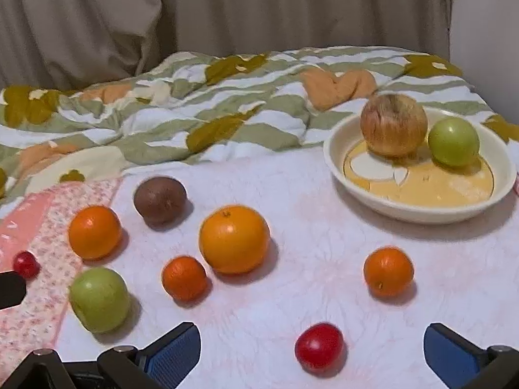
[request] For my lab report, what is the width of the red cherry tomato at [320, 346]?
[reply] 0.033m
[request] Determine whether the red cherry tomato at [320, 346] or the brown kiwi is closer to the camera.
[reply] the red cherry tomato
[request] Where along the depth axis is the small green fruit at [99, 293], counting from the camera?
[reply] 0.248m
